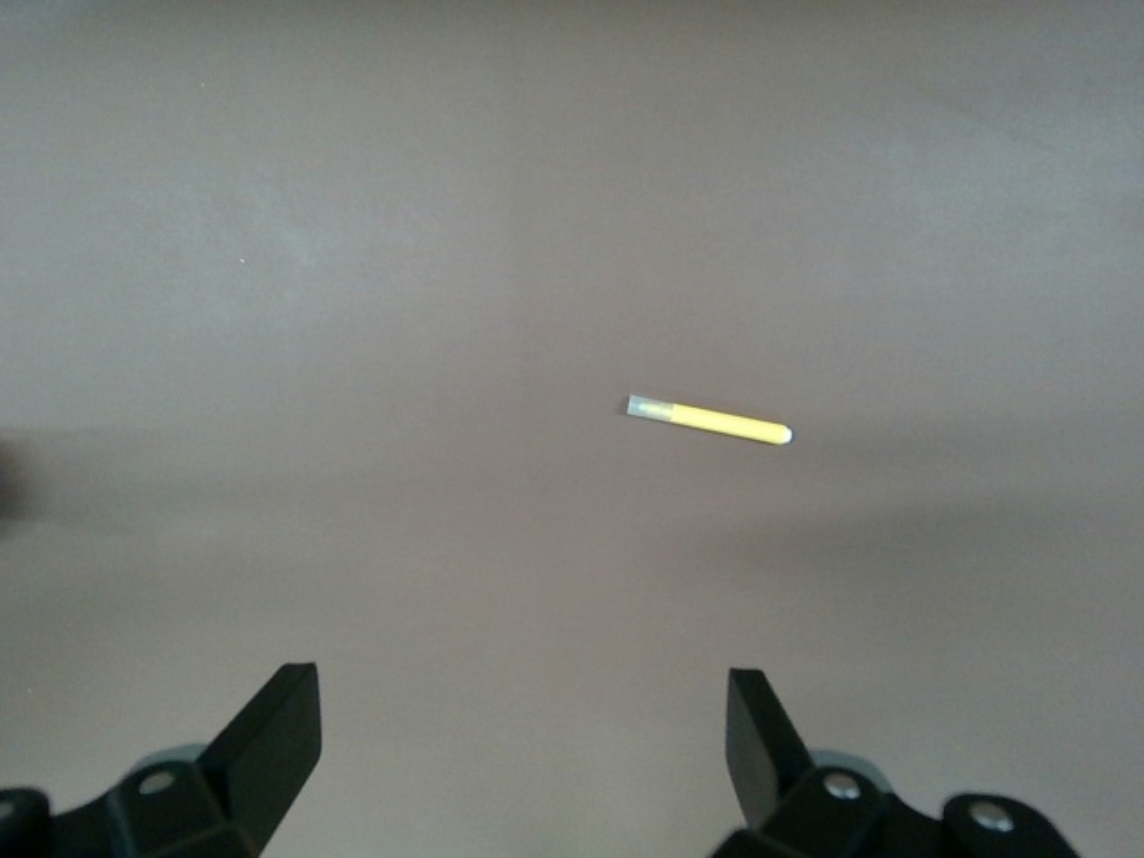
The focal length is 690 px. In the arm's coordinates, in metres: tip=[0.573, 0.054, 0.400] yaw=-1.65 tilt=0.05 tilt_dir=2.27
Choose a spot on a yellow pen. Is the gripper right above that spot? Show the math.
Yellow pen: at (708, 419)
Spot straight below the gripper: (574, 433)
Offset right in the image ~ 0.106 m
Offset up in the image ~ 0.011 m
Image right, in the arm's axes = (cos(yaw), sin(yaw)) = (cos(-1.65), sin(-1.65)) = (-0.079, -0.997)
Image up, in the arm's axes = (-sin(yaw), cos(yaw)) = (0.997, -0.079)
Move = offset right * image right + offset up * image up = 0.106 * (-0.079, -0.997) + 0.011 * (0.997, -0.079) = (0.003, -0.107) m
Goal = tip + move = (0.573, 0.054) + (0.003, -0.107) = (0.576, -0.053) m
Length of the move = sqrt(0.003**2 + (-0.107)**2) = 0.107 m
Lined up (within 0.02 m)? 0.107 >= 0.02, so no
